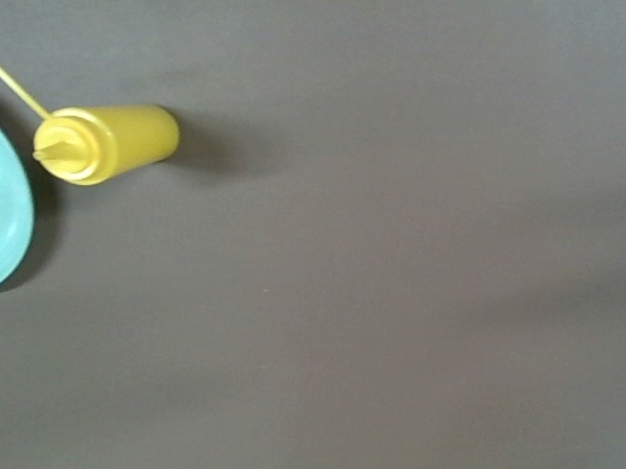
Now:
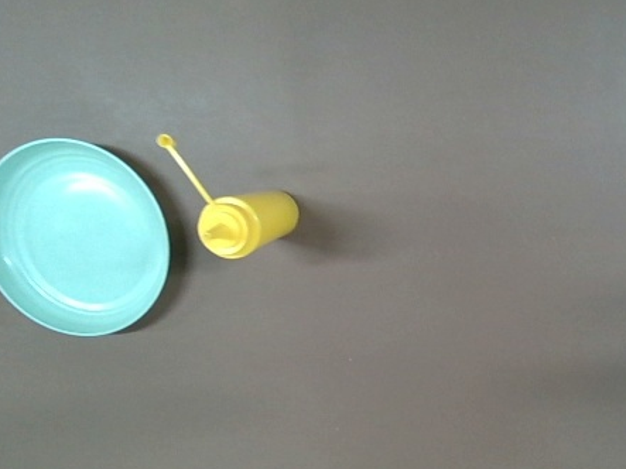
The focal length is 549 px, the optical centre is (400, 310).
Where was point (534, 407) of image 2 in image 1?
[470, 318]
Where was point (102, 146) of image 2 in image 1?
out of view
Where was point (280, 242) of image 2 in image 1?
[161, 165]
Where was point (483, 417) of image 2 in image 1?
[418, 335]
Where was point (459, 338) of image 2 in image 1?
[382, 253]
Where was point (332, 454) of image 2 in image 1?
[263, 394]
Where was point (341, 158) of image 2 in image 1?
[217, 58]
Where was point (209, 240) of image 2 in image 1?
[52, 163]
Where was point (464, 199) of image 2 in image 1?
[366, 94]
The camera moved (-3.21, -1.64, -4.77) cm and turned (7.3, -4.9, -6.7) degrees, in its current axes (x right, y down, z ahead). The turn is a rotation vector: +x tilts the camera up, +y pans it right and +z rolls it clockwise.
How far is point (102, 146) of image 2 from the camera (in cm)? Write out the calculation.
Match in image 1: out of view, so can't triangulate
Estimated depth ≈ 54.5 cm
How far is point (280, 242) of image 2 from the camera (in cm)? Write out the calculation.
Match in image 1: (161, 165)
Lens distortion: small
Without the rotation = (161, 165) rotated by (-7.3, 4.9, 6.7) degrees = (234, 218)
Disparity in x = 234 - 280 = -46 px
Pixels from centre = 234 - 400 = -166 px
Depth = (focal length × move right - pixels from centre × move ahead) / disparity = (549 × (-3.21) - (-166) × (-4.77)) / (-46) = (-1762.29 - 791.82) / (-46) = -2554.11 / (-46) = 55.5 cm
